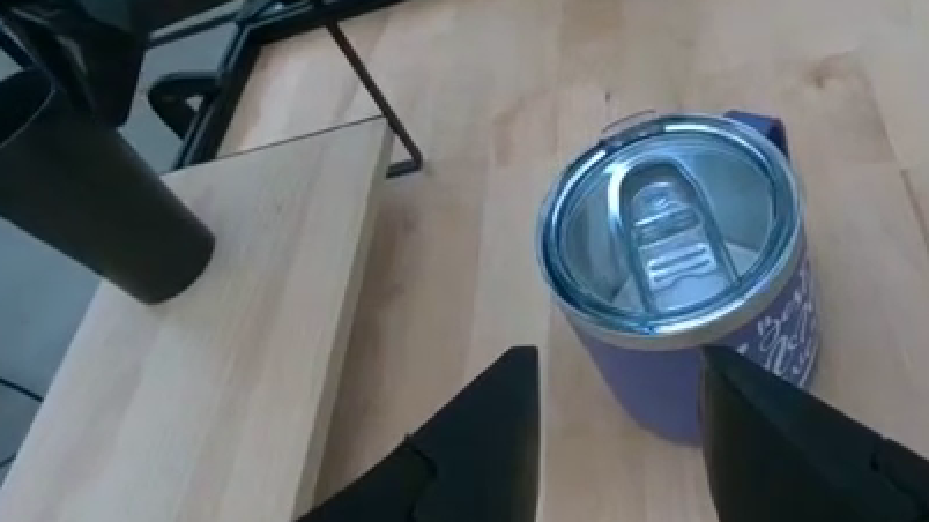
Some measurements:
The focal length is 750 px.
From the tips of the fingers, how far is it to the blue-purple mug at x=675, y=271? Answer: approx 16.0 centimetres
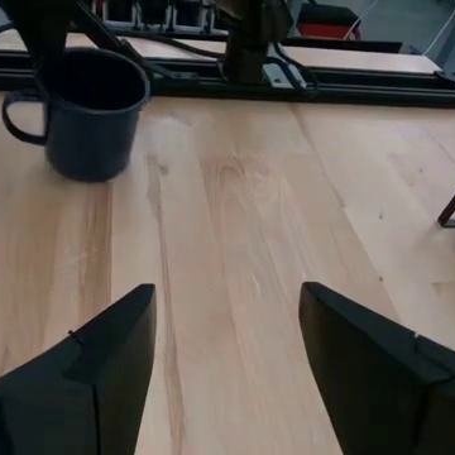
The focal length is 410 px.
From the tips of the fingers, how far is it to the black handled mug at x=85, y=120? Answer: approx 27.8 centimetres
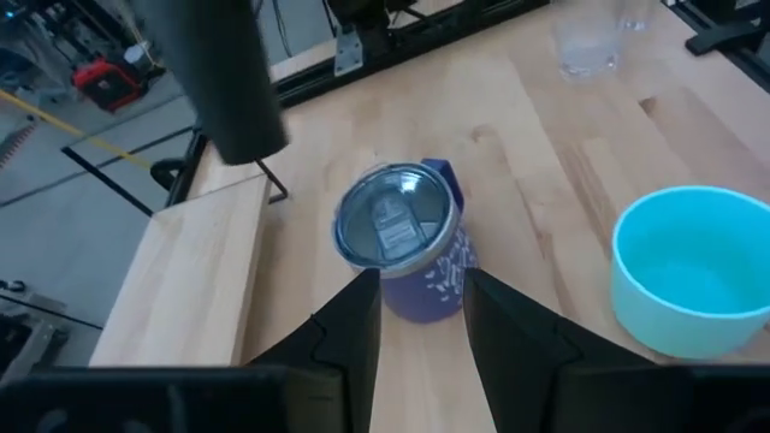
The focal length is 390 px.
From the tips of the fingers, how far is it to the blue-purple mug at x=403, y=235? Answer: approx 18.0 centimetres
